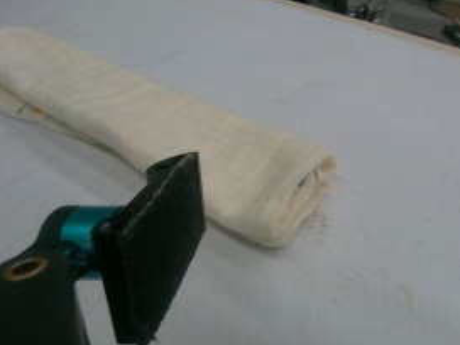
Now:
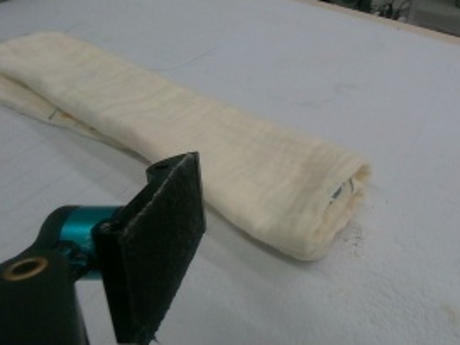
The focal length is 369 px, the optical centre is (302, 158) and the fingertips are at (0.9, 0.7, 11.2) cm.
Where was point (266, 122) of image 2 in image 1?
[236, 117]
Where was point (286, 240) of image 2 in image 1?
[252, 227]
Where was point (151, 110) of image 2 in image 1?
[122, 105]
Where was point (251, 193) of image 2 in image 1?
[220, 184]
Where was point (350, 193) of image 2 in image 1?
[315, 183]
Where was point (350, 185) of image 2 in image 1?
[315, 175]
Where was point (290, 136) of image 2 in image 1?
[259, 130]
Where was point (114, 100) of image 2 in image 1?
[84, 95]
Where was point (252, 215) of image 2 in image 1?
[221, 204]
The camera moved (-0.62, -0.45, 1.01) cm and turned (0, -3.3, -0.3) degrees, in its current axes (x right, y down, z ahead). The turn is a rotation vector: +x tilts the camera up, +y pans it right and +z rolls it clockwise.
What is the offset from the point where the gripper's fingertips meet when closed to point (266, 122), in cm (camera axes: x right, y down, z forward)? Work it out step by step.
Match in image 1: (236, 117)
Lens distortion: small
Without the rotation = (236, 117) rotated by (0, 3.3, 0.3) degrees = (258, 117)
Parallax in x = 258 - 266 = -8 px, too small to triangulate
Estimated depth: about 23.8 cm
Right of the camera = (x - centre x) * depth / focal length = (266 - 302) * 23.8 / 369 = -2.3 cm
Down from the camera = (y - centre y) * depth / focal length = (122 - 158) * 23.8 / 369 = -2.3 cm
From the fingertips = (right, down, depth) - fingertips = (-2.3, -2.3, 23.8) - (0.9, 0.7, 11.2) = (-3.2, -3.0, 12.6) cm
If I closed now, would that point be between the fingertips? no
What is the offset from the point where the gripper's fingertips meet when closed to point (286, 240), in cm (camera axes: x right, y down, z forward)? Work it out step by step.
Match in image 1: (252, 227)
Lens distortion: small
Without the rotation = (252, 227) rotated by (0, 3.3, 0.3) degrees = (273, 226)
Parallax in y = 226 - 240 = -14 px
Pixels from centre = 226 - 158 = 68 px
Depth = (focal length * move down - pixels from centre * move ahead) / parallax = (369 * (-0.45) - 68 * 1.01) / (-14) = (-166.05 - 68.68) / (-14) = -234.73 / (-14) = 16.8 cm
Right of the camera = (x - centre x) * depth / focal length = (286 - 302) * 16.8 / 369 = -0.7 cm
Down from the camera = (y - centre y) * depth / focal length = (240 - 158) * 16.8 / 369 = 3.7 cm
From the fingertips = (right, down, depth) - fingertips = (-0.7, 3.7, 16.8) - (0.9, 0.7, 11.2) = (-1.6, 3.0, 5.6) cm
If I closed now, would that point be between the fingertips? no
